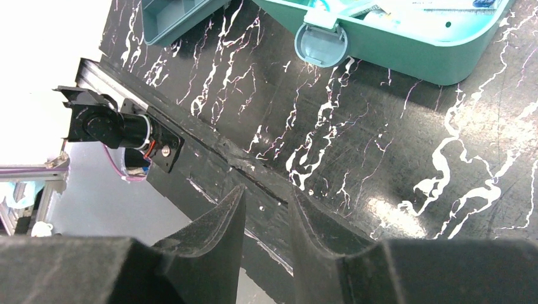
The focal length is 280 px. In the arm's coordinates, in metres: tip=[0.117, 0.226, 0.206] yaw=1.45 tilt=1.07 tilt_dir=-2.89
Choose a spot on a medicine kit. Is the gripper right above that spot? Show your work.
Medicine kit: at (367, 25)
Spot straight below the gripper: (360, 182)
Gap right in the image ≈ 0.042 m
Gap up in the image ≈ 0.112 m
Image right, in the arm's axes = (cos(yaw), sin(yaw)) = (cos(1.45), sin(1.45)) = (0.121, 0.993)
Image up, in the arm's axes = (-sin(yaw), cos(yaw)) = (-0.993, 0.121)
Move = gap right × image right + gap up × image up = 0.042 × (0.121, 0.993) + 0.112 × (-0.993, 0.121) = (-0.106, 0.055) m
Target = tip + move = (0.117, 0.226) + (-0.106, 0.055) = (0.011, 0.281) m
Length of the move = √((-0.106)² + 0.055²) = 0.119 m
Lined up (within 0.02 m)? 0.119 ≥ 0.02, so no
